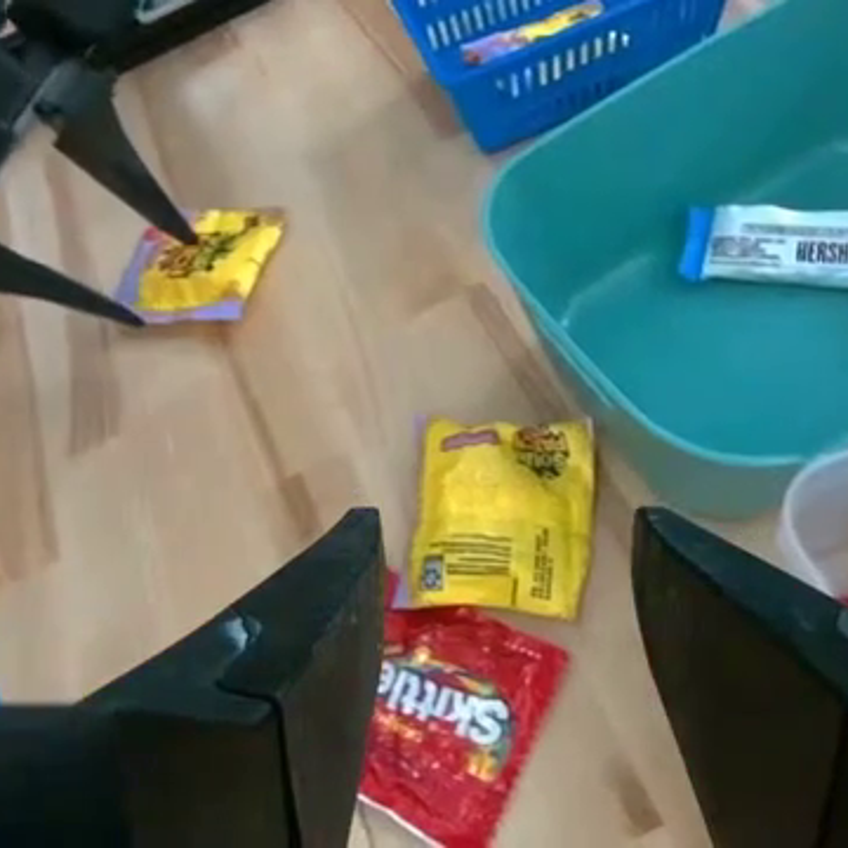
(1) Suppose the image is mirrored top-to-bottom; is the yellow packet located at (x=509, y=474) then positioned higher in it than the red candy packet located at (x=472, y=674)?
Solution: No.
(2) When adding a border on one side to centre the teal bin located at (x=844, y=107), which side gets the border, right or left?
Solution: Right.
